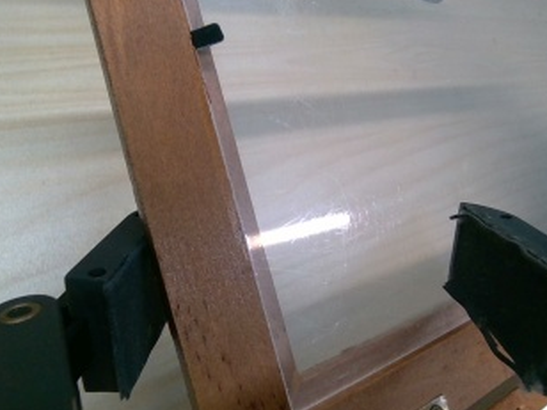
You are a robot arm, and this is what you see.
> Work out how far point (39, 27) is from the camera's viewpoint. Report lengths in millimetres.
Around 169mm.
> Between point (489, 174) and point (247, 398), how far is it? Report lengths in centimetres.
~20.9cm
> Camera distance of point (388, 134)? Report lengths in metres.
It's roughly 0.213m from the lens.
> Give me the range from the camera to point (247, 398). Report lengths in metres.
Close to 0.074m.
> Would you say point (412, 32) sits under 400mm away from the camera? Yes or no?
Yes
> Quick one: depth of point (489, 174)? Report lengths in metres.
0.225m from the camera.
